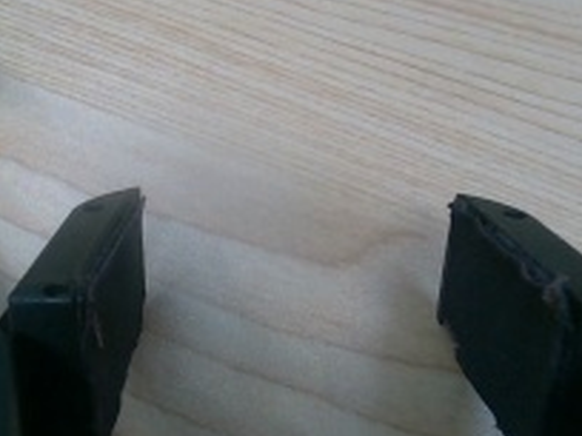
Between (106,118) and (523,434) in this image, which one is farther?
(106,118)

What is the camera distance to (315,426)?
101 mm

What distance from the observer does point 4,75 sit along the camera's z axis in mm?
131

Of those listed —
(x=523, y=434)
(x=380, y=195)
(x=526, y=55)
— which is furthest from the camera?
(x=526, y=55)

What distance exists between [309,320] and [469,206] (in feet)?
0.12

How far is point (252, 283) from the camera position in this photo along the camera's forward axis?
0.11 m

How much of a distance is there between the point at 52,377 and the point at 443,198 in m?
0.09

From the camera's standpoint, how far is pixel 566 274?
0.07 m

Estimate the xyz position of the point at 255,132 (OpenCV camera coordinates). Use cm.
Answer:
(-0.8, -1.8, 12.9)

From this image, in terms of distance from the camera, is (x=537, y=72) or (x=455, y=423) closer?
(x=455, y=423)

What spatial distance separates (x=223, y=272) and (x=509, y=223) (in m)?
0.05

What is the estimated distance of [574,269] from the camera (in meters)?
0.07

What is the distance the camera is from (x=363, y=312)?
0.367 feet

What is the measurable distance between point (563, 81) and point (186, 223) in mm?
90

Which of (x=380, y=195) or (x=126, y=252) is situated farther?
(x=380, y=195)

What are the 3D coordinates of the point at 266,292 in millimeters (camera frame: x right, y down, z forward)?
(-5, 13, 112)

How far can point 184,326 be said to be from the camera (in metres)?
0.11

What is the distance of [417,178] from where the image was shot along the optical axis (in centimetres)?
12.7

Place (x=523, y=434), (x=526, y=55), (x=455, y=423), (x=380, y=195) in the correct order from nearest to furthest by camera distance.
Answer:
1. (x=523, y=434)
2. (x=455, y=423)
3. (x=380, y=195)
4. (x=526, y=55)

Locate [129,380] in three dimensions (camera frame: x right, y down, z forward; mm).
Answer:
(-27, 27, 102)

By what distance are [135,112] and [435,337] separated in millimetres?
75

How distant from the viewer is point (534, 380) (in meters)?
0.07

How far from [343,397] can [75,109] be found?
3.13 inches
